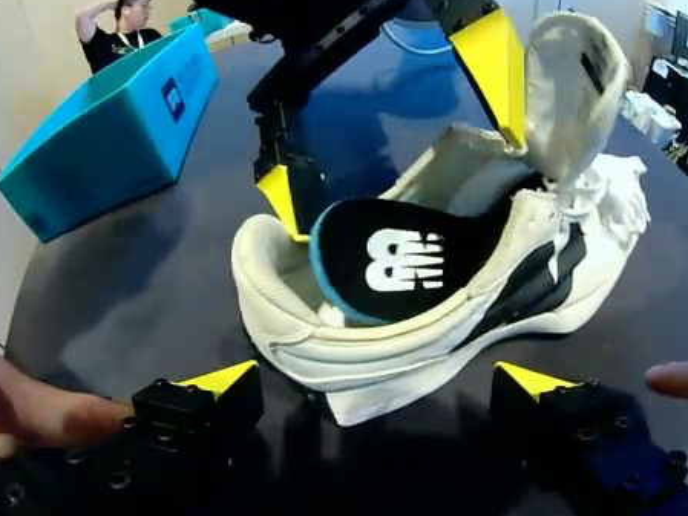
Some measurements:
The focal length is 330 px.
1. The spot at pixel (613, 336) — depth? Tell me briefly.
The spot at pixel (613, 336) appears at a camera distance of 6.6 inches.
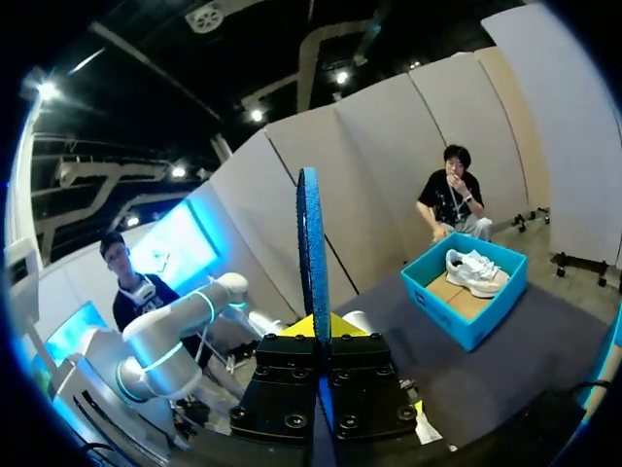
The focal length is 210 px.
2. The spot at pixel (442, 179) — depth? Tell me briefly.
The spot at pixel (442, 179) appears at a camera distance of 54.0 inches.
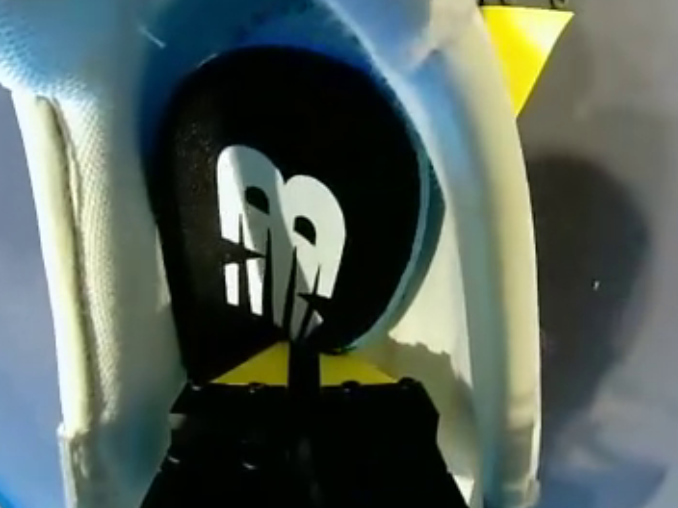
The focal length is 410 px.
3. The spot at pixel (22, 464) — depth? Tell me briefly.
The spot at pixel (22, 464) appears at a camera distance of 8.7 inches.
